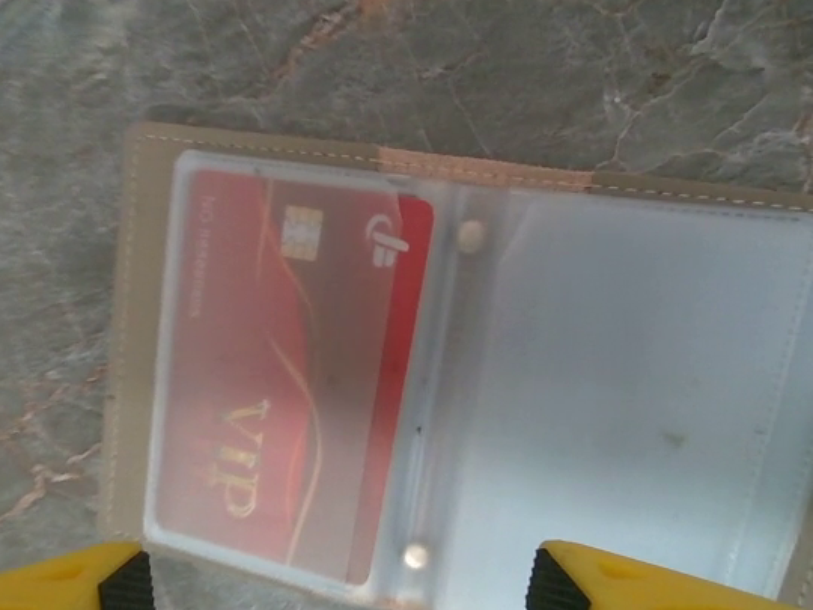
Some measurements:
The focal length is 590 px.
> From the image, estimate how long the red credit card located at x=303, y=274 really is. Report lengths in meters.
Estimated 0.086 meters.
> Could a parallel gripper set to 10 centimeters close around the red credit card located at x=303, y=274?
yes
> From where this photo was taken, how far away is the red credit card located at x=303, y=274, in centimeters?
It's 12.7 centimeters away.
